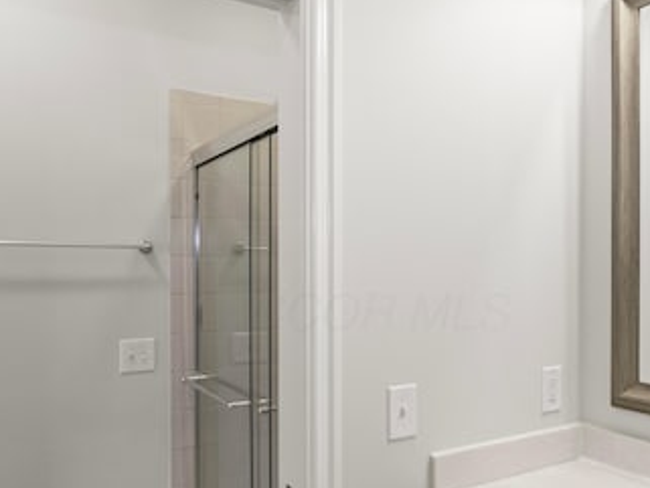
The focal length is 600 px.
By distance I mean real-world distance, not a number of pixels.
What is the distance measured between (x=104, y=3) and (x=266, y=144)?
986mm

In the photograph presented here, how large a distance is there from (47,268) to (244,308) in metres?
0.72

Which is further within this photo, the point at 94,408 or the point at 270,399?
the point at 94,408

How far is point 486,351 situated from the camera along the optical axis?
1421 mm

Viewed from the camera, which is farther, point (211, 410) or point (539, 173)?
point (211, 410)

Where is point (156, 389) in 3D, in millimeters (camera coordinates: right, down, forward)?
(-626, 558, 2282)

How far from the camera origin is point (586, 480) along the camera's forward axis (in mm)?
1368

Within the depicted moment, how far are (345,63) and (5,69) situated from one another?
1393mm

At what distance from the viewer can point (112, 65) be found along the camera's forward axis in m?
2.31

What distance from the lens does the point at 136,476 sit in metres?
2.22

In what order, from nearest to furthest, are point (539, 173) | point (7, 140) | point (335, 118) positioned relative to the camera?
1. point (335, 118)
2. point (539, 173)
3. point (7, 140)

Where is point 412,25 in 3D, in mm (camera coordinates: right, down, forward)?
(200, -479, 1381)

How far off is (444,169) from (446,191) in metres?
0.05

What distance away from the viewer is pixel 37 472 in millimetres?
2073

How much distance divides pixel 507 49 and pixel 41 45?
158 centimetres

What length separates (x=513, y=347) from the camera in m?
1.46

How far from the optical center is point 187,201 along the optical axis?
2376mm

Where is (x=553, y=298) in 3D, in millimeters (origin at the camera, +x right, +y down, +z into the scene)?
(615, 148, 1544)

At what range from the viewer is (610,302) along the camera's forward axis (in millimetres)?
1514

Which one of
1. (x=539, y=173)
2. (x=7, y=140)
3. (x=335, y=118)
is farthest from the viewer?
(x=7, y=140)

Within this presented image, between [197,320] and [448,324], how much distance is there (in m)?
1.24

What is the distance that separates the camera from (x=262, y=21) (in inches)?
103
